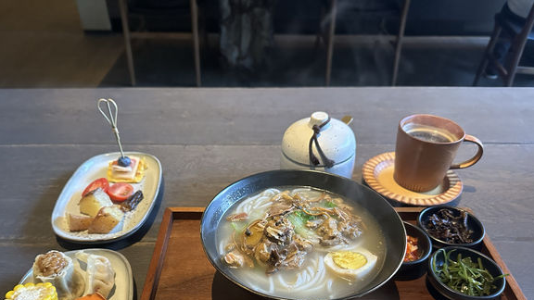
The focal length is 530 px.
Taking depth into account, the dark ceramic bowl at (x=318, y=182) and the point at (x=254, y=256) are 12.1 centimeters apart.
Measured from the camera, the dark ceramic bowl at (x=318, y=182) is 62.4 centimeters away.
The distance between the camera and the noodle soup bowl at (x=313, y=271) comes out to 57.4 centimeters.
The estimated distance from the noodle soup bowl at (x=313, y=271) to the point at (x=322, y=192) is 10.5 centimeters.
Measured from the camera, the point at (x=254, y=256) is 57.9 centimeters away.
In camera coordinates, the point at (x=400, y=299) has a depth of 56.7 centimeters.
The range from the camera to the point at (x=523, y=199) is 71.8 centimeters.
